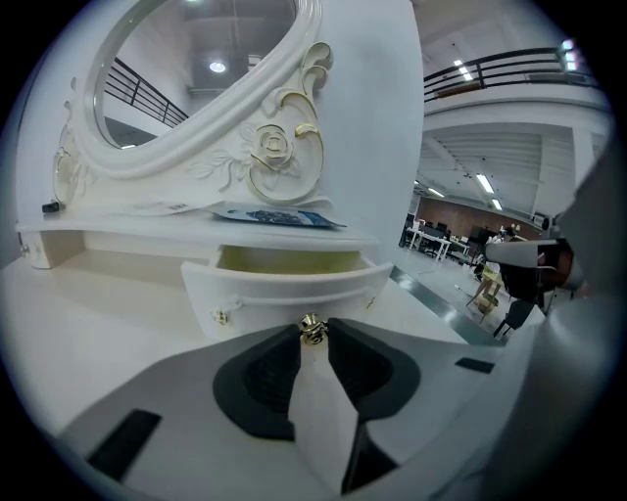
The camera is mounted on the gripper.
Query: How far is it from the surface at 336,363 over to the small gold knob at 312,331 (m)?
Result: 0.028 meters
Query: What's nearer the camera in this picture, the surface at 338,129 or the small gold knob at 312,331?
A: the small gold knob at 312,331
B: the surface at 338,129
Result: A: the small gold knob at 312,331
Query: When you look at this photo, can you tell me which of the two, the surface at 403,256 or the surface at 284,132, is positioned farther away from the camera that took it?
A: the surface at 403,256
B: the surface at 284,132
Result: A: the surface at 403,256
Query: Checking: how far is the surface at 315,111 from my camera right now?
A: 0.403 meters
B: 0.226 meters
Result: B: 0.226 meters
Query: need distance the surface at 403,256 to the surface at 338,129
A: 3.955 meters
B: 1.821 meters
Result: A: 3.955 meters
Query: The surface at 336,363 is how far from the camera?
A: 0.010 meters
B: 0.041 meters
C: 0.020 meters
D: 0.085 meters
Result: D: 0.085 meters
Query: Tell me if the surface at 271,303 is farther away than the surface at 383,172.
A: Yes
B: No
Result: B: No
